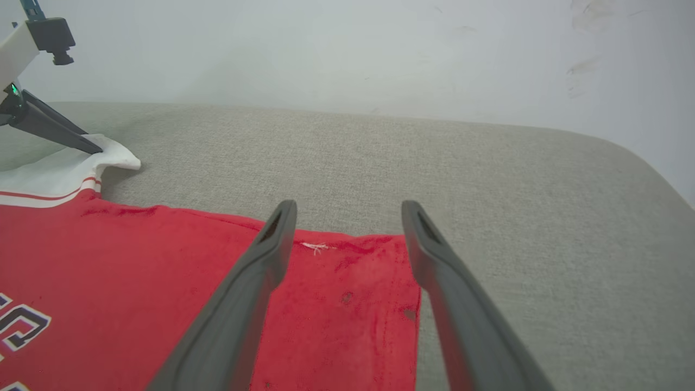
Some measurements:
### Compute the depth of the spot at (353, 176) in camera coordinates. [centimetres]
25.5cm.

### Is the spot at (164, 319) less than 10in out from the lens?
Yes.

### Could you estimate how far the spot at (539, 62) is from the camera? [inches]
17.4in.

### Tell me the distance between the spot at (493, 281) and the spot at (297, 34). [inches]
19.7in.

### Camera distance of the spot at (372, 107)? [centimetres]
55.2cm.

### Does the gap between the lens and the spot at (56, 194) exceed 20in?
No.

